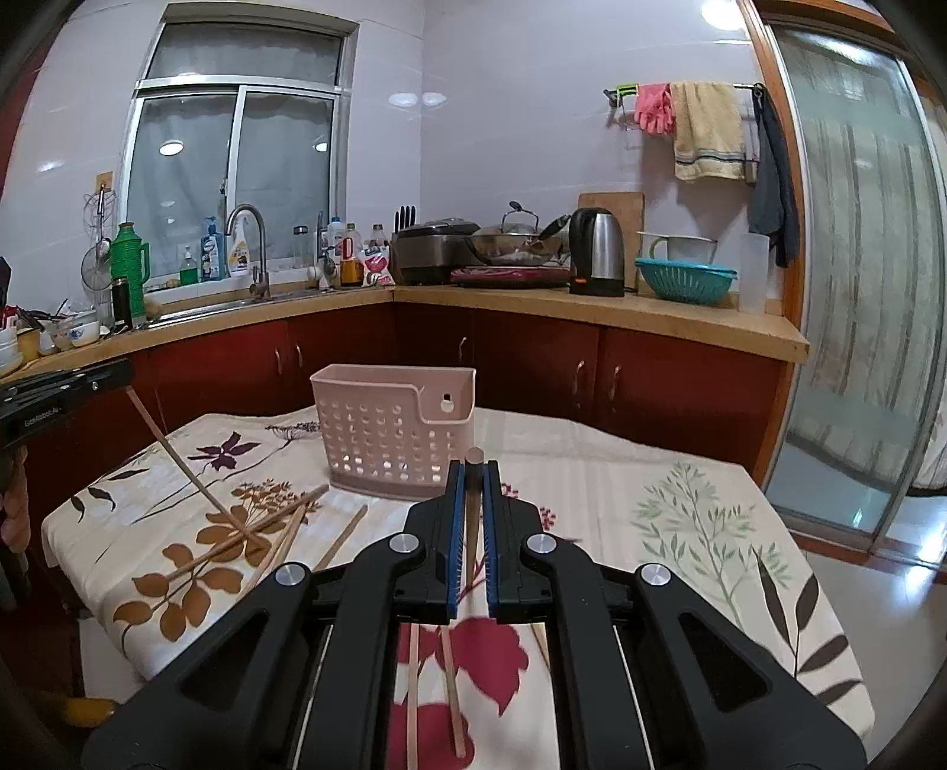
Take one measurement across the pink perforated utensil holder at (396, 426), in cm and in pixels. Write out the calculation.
True size ~ 16.0 cm
Opposite edges: (389, 497), (393, 366)
Apparent size = sqrt((393 - 389)**2 + (497 - 366)**2) = 131 px
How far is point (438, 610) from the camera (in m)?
0.07
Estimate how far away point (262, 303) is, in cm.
92.8
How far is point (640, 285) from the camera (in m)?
1.06
